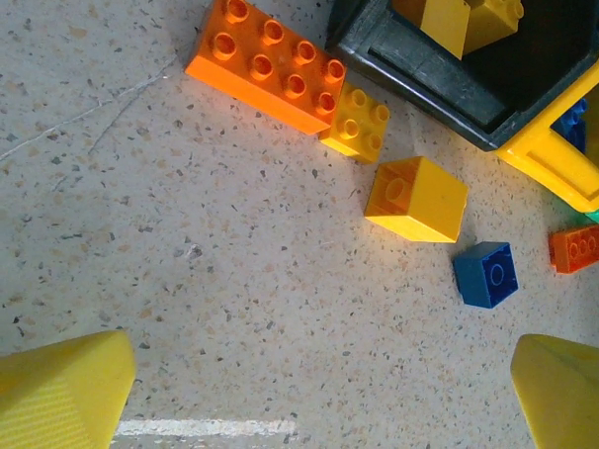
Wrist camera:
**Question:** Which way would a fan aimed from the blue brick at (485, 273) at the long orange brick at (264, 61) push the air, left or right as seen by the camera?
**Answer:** left

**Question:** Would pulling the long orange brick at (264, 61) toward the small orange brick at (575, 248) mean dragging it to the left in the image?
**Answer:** no

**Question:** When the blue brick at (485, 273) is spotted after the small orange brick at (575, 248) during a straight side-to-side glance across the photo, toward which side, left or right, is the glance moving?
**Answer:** left

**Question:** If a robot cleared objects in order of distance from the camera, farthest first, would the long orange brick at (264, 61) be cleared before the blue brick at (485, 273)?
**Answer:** no

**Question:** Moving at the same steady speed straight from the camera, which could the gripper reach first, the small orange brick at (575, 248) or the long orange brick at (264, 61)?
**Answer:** the long orange brick

